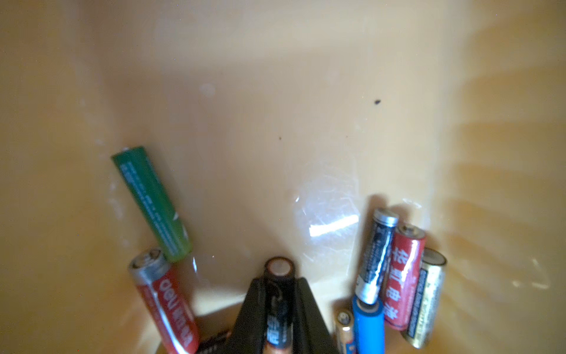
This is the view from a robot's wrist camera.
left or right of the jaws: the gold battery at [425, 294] right
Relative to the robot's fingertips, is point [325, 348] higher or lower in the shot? lower
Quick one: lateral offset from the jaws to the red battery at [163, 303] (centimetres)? left: 4.8 cm
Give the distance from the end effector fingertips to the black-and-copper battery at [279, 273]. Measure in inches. approximately 0.7 in
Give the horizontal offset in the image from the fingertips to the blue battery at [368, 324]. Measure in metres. right: 0.042 m
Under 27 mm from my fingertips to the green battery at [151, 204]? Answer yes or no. no
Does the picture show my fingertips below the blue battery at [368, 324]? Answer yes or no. no
